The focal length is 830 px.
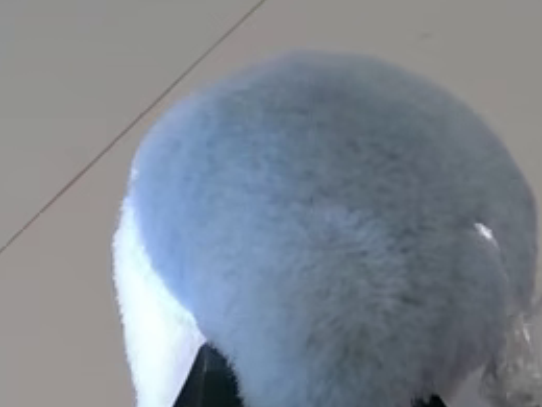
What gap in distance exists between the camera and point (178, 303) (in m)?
0.111

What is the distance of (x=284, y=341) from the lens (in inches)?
3.82

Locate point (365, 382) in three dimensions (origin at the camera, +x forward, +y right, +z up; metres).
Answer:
(0.095, 0.011, -0.021)

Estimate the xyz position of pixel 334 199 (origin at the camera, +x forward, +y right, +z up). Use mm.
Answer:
(106, 8, 0)

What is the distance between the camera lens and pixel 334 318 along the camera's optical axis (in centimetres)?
9.8

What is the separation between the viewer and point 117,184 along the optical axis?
33.8 cm

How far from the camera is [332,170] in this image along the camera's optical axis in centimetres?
10.9

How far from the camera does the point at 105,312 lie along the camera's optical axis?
0.943ft

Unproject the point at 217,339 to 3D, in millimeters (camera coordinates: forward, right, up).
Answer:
(103, -7, -17)

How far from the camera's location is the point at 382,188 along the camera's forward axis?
0.109 meters

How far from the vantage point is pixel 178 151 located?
116mm

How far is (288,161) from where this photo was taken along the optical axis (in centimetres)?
11.0
